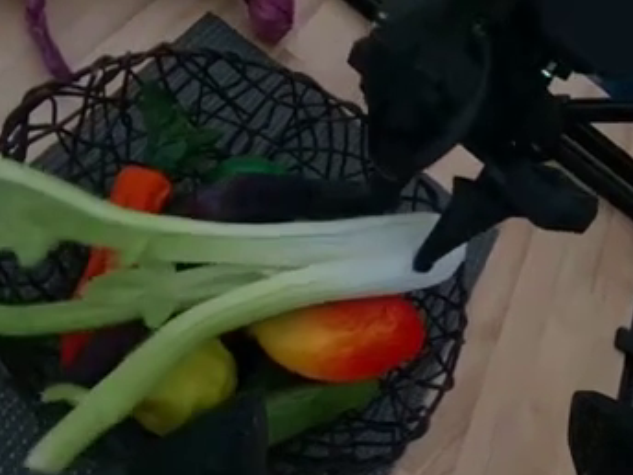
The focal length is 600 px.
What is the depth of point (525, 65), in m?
0.31
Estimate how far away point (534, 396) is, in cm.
57.0
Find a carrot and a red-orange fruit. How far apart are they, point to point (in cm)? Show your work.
Carrot: at (138, 194), depth ~ 39.4 cm
Red-orange fruit: at (346, 337), depth ~ 37.0 cm
Offset across the image ~ 16.8 cm
Depth offset = 39.4 - 37.0 = 2.4 cm
Straight-line distance = sqrt(offset across the image**2 + depth offset**2) = sqrt(16.8**2 + 2.4**2) = 17.0 cm
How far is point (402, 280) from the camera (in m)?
0.38
